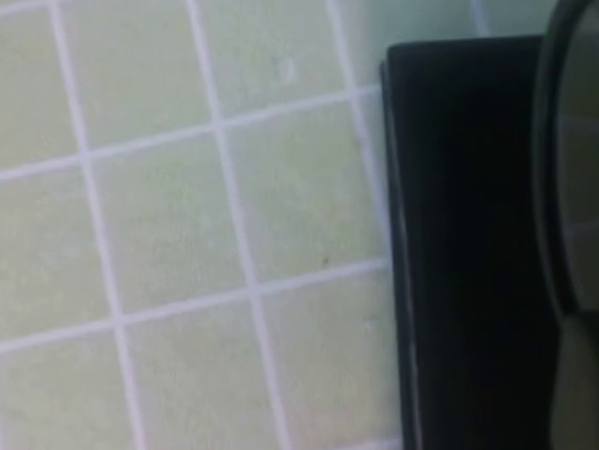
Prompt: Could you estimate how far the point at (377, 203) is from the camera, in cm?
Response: Approximately 24.8 centimetres.

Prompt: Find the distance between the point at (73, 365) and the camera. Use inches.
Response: Its depth is about 9.8 inches.

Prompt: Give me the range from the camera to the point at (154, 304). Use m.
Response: Roughly 0.249 metres from the viewpoint.

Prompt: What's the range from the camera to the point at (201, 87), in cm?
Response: Roughly 25.5 centimetres from the viewpoint.

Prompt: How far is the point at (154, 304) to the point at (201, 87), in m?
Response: My estimate is 0.063 metres.

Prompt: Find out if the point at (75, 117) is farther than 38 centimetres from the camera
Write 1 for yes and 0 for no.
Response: 0

